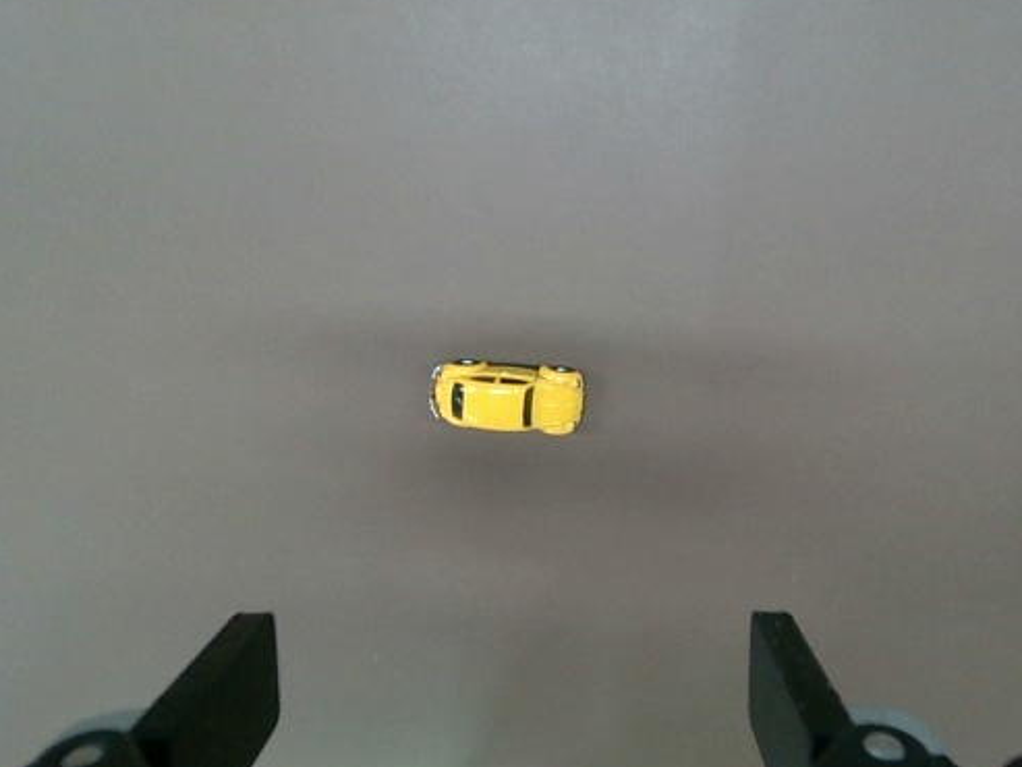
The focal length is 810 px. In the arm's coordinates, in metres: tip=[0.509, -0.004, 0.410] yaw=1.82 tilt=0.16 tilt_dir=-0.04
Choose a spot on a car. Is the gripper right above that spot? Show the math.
Car: at (479, 394)
Where the gripper would land: (577, 274)
Gap right in the image ≈ -0.068 m
Gap up in the image ≈ -0.078 m
Image right, in the arm's axes = (cos(yaw), sin(yaw)) = (cos(1.82), sin(1.82)) = (-0.247, 0.969)
Image up, in the arm's axes = (-sin(yaw), cos(yaw)) = (-0.969, -0.247)
Move = gap right × image right + gap up × image up = -0.068 × (-0.247, 0.969) + (-0.078) × (-0.969, -0.247) = (0.092, -0.047) m
Goal = tip + move = (0.509, -0.004) + (0.092, -0.047) = (0.601, -0.051) m
Length of the move = √(0.092² + (-0.047)²) = 0.103 m
Lined up (within 0.02 m)? 0.103 ≥ 0.02, so no
